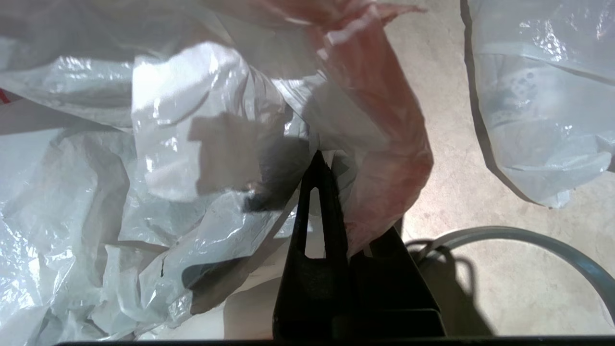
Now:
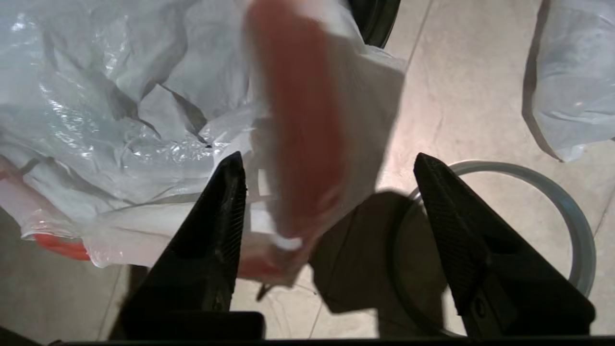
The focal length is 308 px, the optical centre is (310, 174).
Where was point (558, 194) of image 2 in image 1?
[562, 246]
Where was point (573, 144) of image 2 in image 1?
[554, 192]
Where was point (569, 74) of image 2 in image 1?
[517, 121]
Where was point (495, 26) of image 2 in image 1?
[424, 84]
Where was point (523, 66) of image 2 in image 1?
[470, 116]
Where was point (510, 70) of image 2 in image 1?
[457, 125]
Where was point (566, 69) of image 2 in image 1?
[512, 117]
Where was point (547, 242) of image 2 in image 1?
[573, 308]
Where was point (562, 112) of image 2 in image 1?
[526, 162]
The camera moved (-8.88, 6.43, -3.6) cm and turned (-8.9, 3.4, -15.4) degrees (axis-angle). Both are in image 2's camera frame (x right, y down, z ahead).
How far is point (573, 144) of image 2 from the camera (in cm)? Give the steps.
In image 1: (554, 192)
Lens distortion: small
Corrected for the turn = (554, 192) rotated by (8.9, -3.4, 15.4) degrees = (517, 203)
Parallax in y = 203 - 144 = 59 px
Pixels from centre = 203 - 174 = 29 px
Depth = (focal length * move down - pixels from centre * move ahead) / parallax = (308 * 6.43 - 29 * (-3.6)) / 59 = (1980.44 - (-104.4)) / 59 = 2084.84 / 59 = 35.3 cm
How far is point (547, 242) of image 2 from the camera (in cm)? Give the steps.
In image 1: (573, 308)
Lens distortion: small
Corrected for the turn = (573, 308) rotated by (8.9, -3.4, 15.4) degrees = (494, 305)
Parallax in y = 305 - 242 = 63 px
Pixels from centre = 305 - 174 = 131 px
Depth = (focal length * move down - pixels from centre * move ahead) / parallax = (308 * 6.43 - 131 * (-3.6)) / 63 = (1980.44 - (-471.6)) / 63 = 2452.04 / 63 = 38.9 cm
